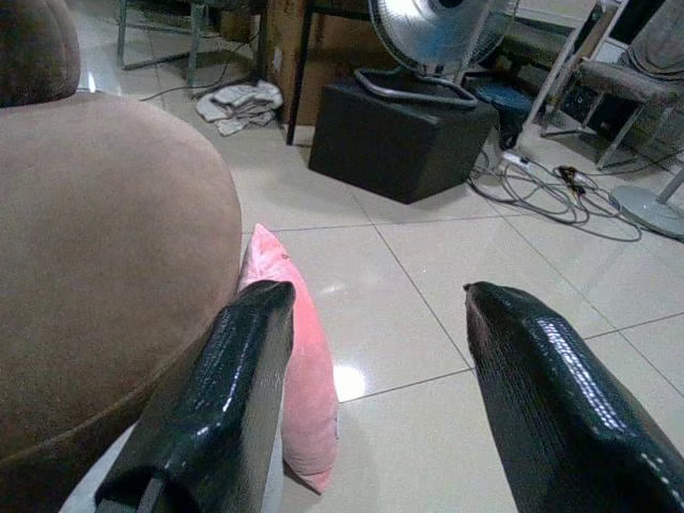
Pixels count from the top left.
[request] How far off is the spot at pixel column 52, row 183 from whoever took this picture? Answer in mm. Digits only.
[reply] 558
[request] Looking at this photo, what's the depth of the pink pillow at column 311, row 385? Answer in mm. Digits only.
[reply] 637
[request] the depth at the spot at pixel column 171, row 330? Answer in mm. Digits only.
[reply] 484
